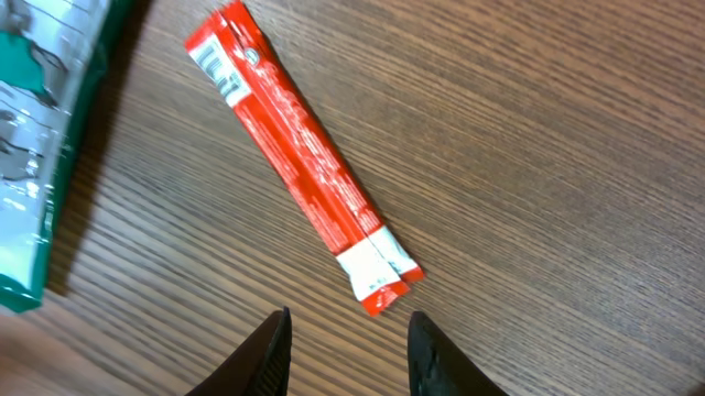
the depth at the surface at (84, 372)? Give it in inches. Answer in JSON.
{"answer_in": 8}
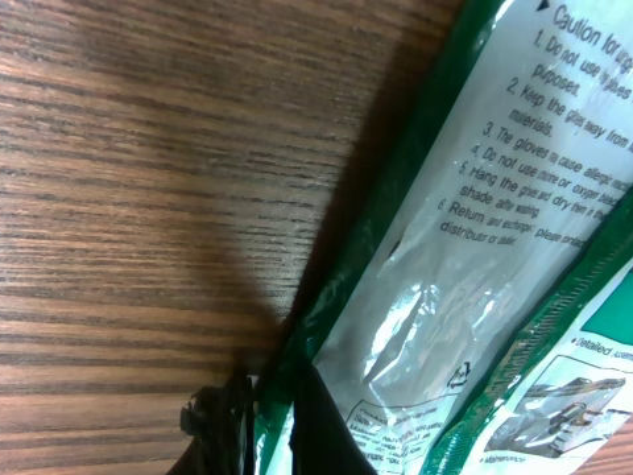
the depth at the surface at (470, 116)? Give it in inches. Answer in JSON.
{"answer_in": 3}
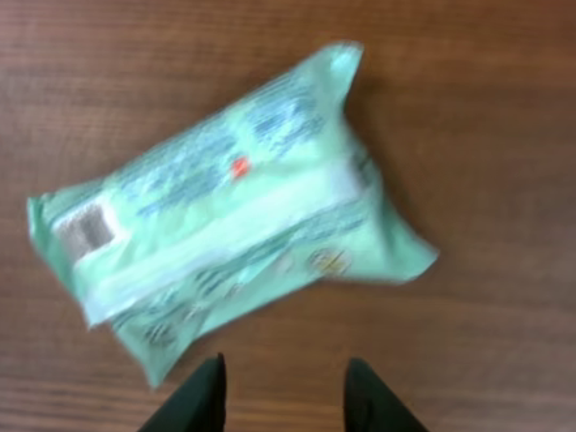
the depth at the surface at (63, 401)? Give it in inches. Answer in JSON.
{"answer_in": 7}
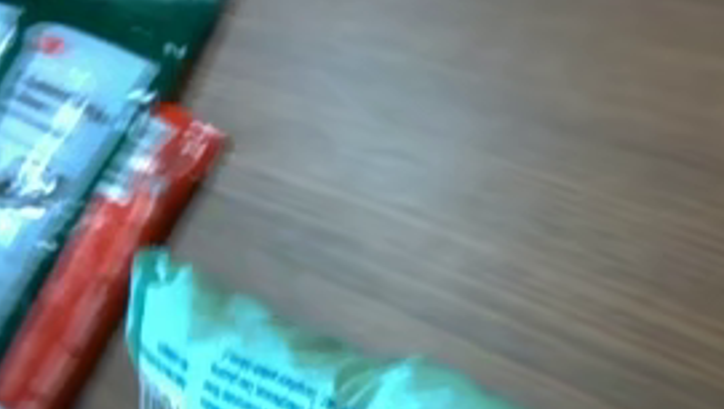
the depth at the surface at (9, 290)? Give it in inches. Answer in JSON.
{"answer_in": 13}
